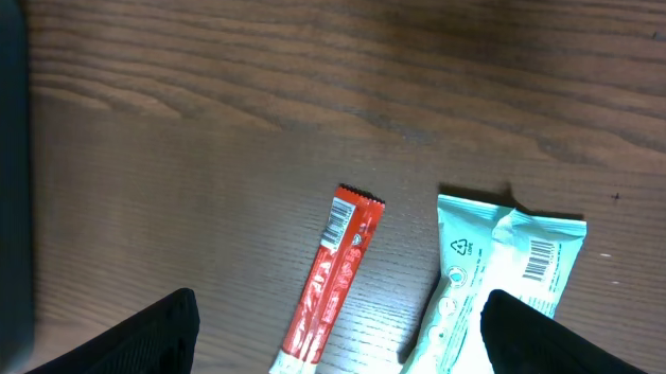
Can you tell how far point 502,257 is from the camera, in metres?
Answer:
0.192 m
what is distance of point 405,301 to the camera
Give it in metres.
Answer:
0.231 m
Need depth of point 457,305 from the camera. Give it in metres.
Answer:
0.197 m
